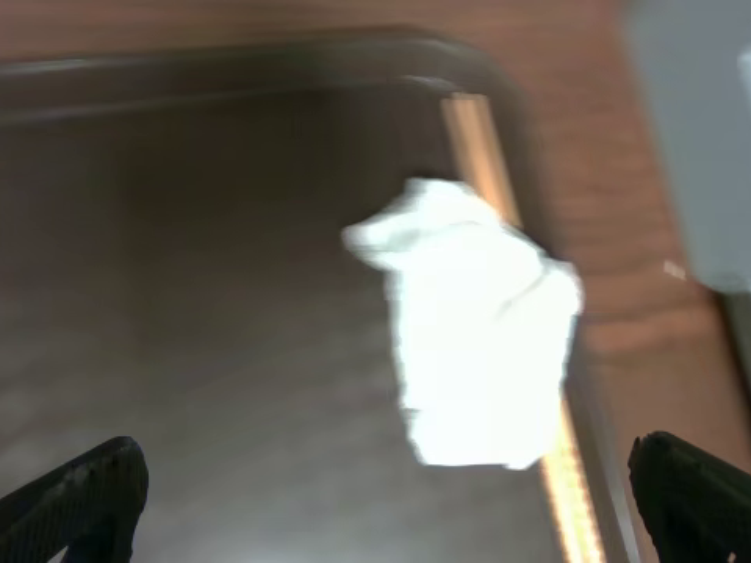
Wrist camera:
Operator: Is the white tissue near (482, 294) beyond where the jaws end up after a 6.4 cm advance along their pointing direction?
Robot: yes
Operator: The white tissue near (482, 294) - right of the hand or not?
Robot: yes
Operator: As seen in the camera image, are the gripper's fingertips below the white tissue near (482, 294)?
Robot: yes
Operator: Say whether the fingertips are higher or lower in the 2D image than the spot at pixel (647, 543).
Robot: higher
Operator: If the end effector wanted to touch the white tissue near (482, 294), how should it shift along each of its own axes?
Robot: 4.0 cm right, then 2.8 cm down, then 12.1 cm forward
